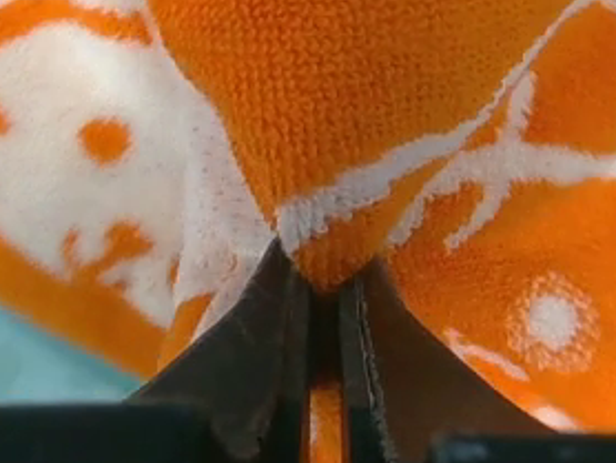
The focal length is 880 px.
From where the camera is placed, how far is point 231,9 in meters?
0.133

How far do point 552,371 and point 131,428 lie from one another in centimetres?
14.6

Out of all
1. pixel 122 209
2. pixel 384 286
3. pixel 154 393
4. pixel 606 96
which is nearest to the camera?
pixel 154 393

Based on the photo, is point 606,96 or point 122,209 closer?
point 606,96

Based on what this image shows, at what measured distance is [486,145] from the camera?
0.519 ft

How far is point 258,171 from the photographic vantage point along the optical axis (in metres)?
0.135

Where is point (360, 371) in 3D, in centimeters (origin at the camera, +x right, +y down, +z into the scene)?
(0.5, 1.4, 9.0)

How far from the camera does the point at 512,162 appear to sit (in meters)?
0.160

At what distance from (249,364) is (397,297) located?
0.093 ft

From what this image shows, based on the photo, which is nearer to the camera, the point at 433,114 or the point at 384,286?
the point at 384,286

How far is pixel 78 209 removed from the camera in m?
0.181

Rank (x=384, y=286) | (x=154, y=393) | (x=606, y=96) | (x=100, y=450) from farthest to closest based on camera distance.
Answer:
(x=606, y=96)
(x=384, y=286)
(x=154, y=393)
(x=100, y=450)

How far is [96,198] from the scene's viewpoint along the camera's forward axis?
7.08 inches

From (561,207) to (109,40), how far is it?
0.301ft

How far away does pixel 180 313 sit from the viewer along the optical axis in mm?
178

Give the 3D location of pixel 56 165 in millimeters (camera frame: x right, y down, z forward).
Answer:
(-51, -14, 177)

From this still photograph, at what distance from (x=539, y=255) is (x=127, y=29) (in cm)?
8.9

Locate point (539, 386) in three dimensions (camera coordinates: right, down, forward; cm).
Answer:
(4.5, 3.0, 16.9)

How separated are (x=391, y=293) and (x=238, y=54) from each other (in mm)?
45

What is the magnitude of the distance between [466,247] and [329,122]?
0.044m

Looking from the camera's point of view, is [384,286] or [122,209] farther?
[122,209]

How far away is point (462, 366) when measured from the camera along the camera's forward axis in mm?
91

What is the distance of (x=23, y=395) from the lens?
0.664 feet
